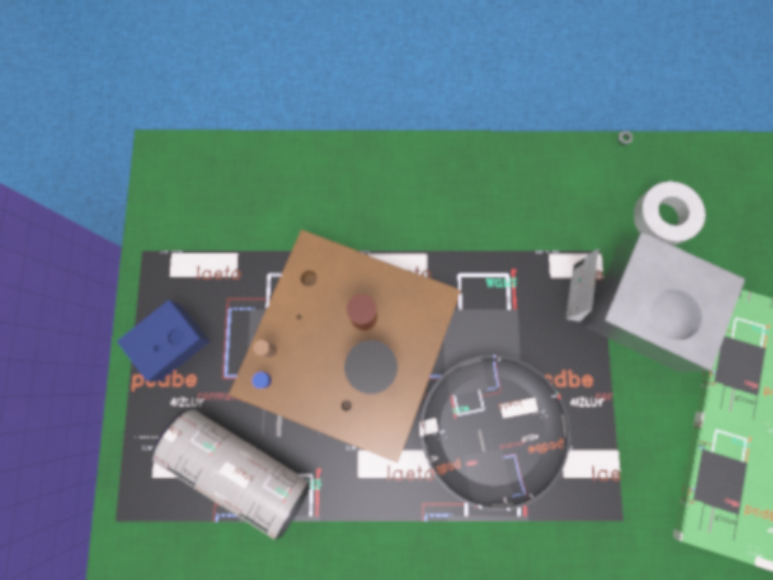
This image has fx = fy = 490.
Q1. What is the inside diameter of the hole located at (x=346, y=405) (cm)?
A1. Approximately 1.0 cm.

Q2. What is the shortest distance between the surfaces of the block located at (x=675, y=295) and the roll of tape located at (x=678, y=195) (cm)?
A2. Approximately 2.1 cm.

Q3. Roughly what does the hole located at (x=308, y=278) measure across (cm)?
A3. Approximately 1.6 cm.

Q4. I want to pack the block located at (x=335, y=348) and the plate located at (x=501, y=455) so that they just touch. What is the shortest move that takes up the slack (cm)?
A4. Approximately 0.5 cm.

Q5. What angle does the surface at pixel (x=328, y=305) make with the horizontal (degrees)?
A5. Approximately 0 degrees.

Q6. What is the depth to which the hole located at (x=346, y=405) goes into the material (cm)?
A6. Approximately 1.7 cm.

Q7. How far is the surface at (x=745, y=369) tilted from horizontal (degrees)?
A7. Approximately 0 degrees.

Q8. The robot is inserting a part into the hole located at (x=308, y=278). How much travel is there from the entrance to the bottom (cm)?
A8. Approximately 2.0 cm.

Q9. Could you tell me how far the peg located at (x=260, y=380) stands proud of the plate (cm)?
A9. Approximately 1.5 cm.

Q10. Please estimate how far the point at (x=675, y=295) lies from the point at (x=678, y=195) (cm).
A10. Approximately 11.2 cm.

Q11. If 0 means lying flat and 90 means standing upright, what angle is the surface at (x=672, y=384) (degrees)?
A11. Approximately 0 degrees.

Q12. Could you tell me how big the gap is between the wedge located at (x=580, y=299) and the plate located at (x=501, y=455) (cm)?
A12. Approximately 6.3 cm.

